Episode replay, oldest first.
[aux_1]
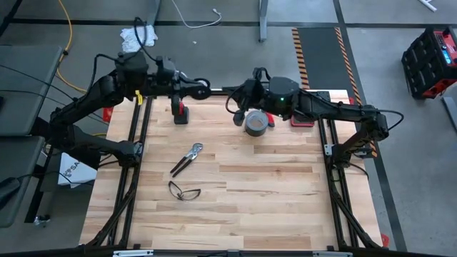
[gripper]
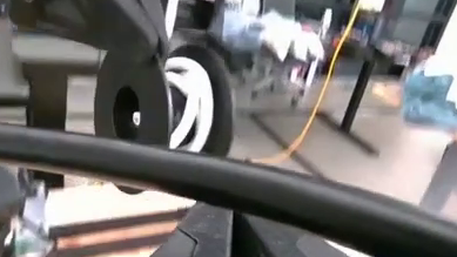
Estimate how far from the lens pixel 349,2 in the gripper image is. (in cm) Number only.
388
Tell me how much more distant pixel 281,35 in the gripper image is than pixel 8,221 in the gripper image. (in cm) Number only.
164
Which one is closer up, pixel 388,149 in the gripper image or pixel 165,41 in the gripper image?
pixel 165,41 in the gripper image
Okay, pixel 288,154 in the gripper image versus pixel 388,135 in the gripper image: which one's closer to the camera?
pixel 288,154 in the gripper image
